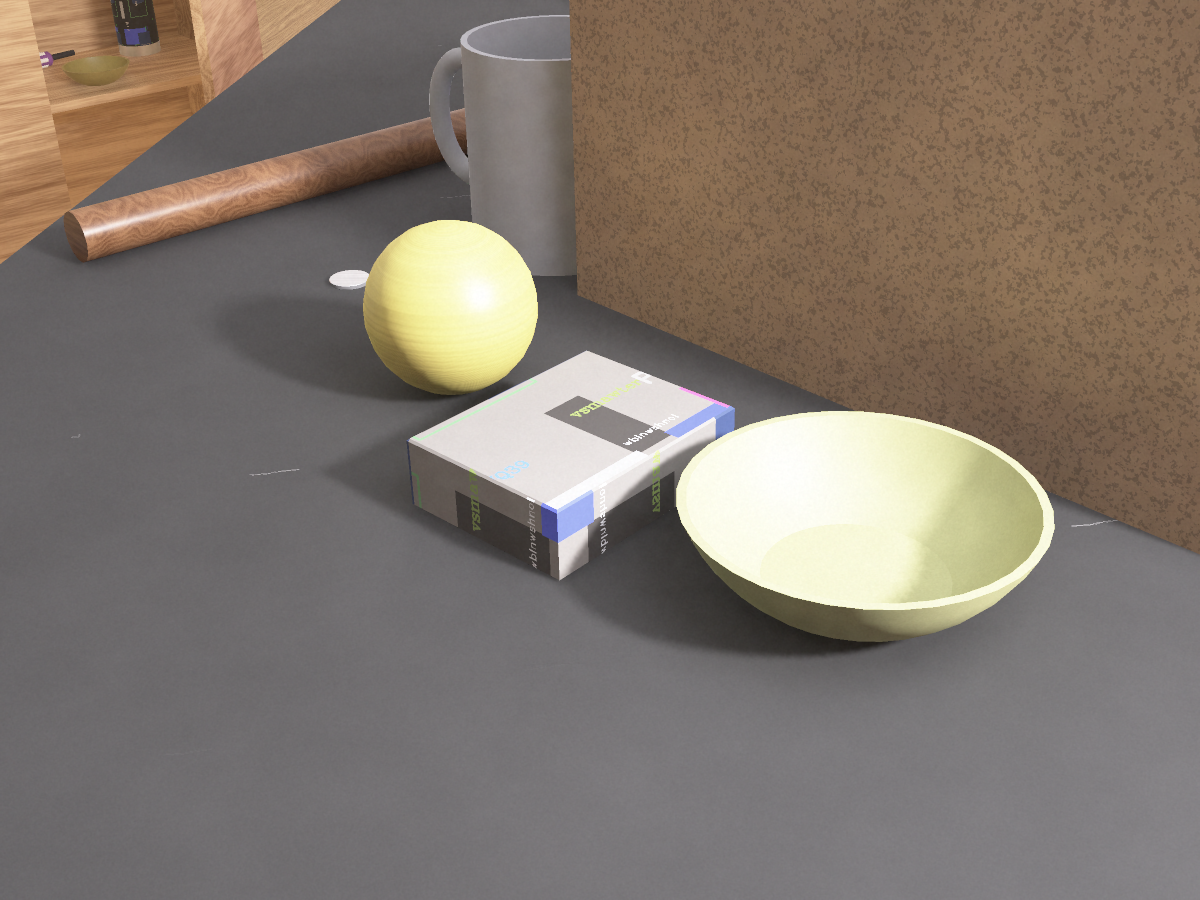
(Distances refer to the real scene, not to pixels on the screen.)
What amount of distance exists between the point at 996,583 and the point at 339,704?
185 mm

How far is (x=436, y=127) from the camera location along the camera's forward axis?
0.713 meters

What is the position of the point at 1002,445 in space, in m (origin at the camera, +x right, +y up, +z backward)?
(0.140, 0.002, -0.504)

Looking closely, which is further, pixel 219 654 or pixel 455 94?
pixel 455 94

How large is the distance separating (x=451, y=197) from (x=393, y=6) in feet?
1.445

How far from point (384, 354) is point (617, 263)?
12.5 cm

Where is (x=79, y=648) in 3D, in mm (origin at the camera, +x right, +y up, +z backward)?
(-155, -59, -430)

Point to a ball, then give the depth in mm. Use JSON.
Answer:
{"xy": [450, 307], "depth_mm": 524}

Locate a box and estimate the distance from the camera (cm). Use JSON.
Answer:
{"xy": [564, 460], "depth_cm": 46.9}

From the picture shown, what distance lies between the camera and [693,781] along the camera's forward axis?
37.7 centimetres

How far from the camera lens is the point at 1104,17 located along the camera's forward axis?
1.382 feet

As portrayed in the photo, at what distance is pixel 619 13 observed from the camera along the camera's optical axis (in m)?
0.565

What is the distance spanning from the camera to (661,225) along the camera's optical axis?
591 millimetres

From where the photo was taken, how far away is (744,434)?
1.546 ft

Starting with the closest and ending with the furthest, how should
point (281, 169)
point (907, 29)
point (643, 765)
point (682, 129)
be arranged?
1. point (643, 765)
2. point (907, 29)
3. point (682, 129)
4. point (281, 169)

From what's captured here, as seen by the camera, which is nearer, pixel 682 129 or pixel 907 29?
pixel 907 29

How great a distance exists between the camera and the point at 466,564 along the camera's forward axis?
1.525 ft

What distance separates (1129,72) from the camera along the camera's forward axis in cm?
42.2

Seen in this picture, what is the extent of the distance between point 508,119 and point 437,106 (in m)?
0.087
